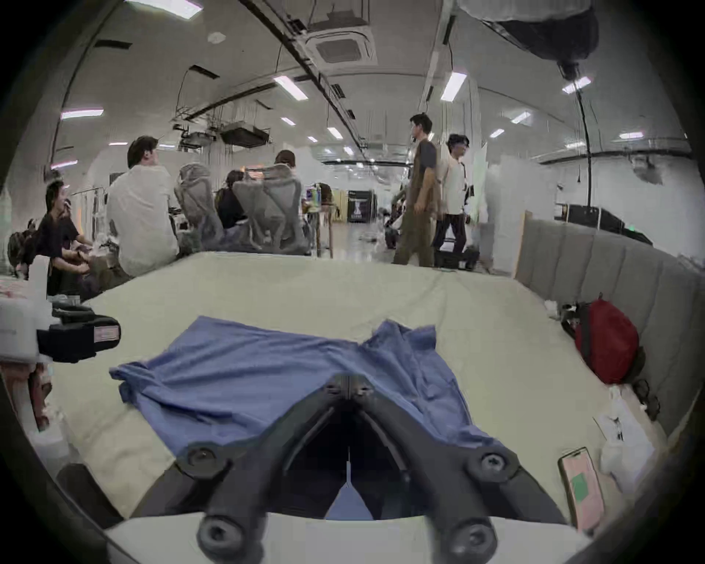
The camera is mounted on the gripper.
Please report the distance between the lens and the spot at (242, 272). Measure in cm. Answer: Roughly 82.0cm.
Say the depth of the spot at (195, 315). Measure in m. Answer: Roughly 0.473m.
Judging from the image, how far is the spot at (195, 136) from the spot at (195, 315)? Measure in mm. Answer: Roughly 7774mm.
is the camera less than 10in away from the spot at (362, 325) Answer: No.
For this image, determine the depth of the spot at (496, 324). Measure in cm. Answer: Roughly 50.8cm.
